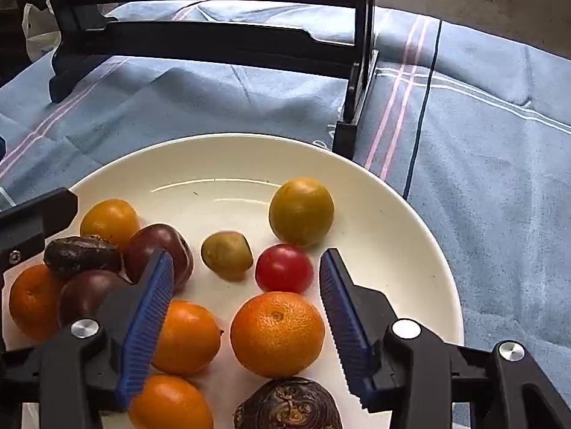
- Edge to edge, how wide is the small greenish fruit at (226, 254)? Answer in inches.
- 1.1 inches
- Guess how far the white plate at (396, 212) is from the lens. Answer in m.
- 0.196 metres
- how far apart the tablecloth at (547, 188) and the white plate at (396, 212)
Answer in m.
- 0.159 metres
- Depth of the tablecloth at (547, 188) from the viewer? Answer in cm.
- 22.5 centimetres
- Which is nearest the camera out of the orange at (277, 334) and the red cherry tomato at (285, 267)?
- the orange
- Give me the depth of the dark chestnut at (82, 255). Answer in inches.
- 6.6 inches
